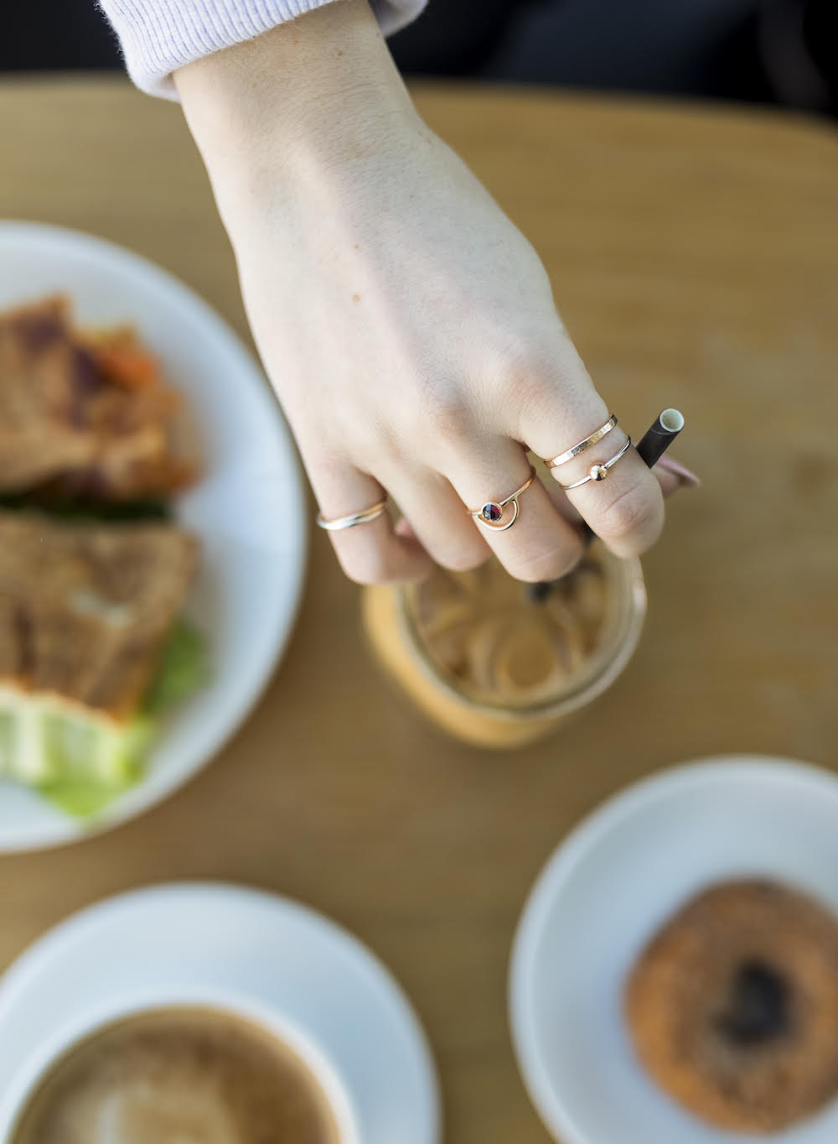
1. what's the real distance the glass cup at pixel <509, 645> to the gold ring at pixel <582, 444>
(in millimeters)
88
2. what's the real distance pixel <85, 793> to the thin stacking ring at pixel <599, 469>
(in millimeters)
208
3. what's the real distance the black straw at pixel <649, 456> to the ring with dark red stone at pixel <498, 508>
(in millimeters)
37
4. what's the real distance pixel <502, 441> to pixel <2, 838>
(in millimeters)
205
